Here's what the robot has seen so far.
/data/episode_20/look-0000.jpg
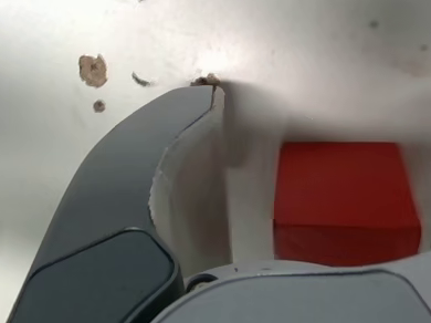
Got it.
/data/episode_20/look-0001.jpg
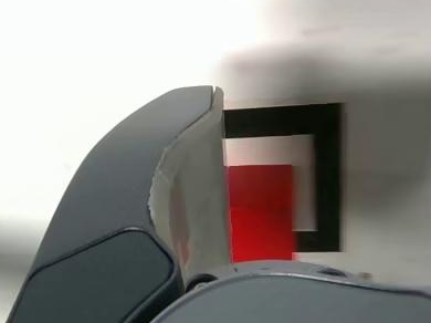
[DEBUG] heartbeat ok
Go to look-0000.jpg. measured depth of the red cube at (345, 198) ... 12.4 cm
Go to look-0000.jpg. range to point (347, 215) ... 11.9 cm
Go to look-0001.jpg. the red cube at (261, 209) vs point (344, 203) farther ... Point (344, 203)
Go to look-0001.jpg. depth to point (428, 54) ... 20.7 cm
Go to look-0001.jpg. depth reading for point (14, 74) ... 24.3 cm
